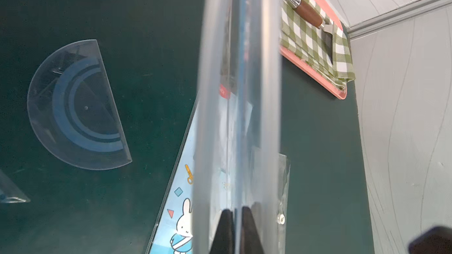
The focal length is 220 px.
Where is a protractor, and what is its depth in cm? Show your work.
Position in the image: (79, 105)
Edge pixels: (54, 52), (90, 169)
Size in the image = sqrt((90 - 54)**2 + (169 - 52)**2) = 122 px
Actual size ~ 9.1 cm
Distance = focal length * actual size / size in the image = 220 * 9.1 / 122 = 16.4 cm
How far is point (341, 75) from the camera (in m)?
0.54
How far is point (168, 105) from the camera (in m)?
0.23
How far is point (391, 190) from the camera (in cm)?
59.3
